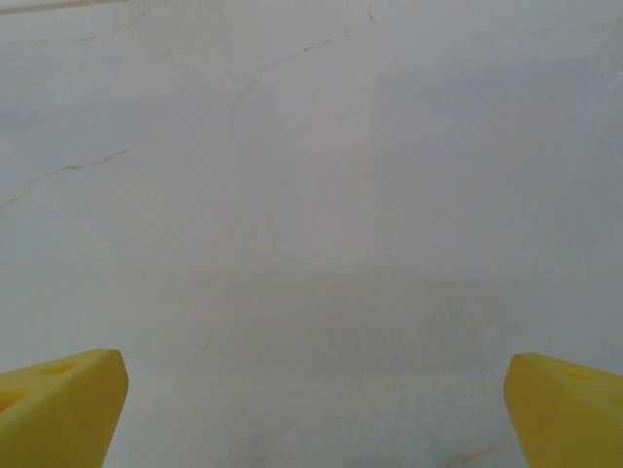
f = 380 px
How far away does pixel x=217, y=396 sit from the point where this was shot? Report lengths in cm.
Roughly 15.8 cm from the viewpoint.
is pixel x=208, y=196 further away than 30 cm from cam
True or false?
false
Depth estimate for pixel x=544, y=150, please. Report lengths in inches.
Roughly 8.3 in from the viewpoint.
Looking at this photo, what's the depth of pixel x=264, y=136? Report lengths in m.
Estimated at 0.243 m.
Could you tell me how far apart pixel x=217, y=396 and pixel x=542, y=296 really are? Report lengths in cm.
That's roughly 14.6 cm.
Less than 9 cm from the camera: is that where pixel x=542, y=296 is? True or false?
false
